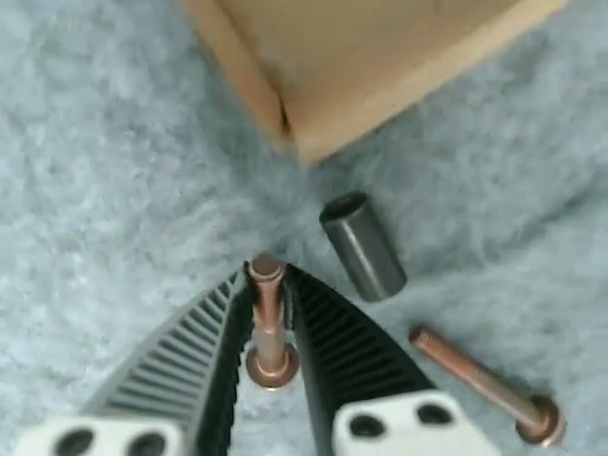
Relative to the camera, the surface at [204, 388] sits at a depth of 8.4 centimeters.
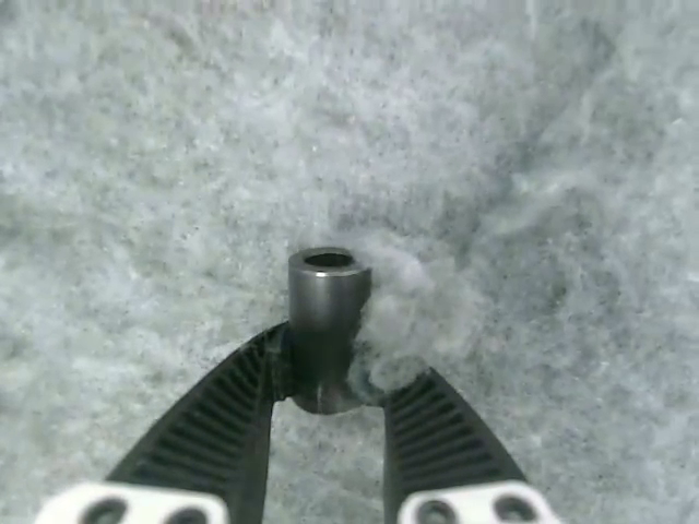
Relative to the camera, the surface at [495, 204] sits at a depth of 13.3 centimeters.
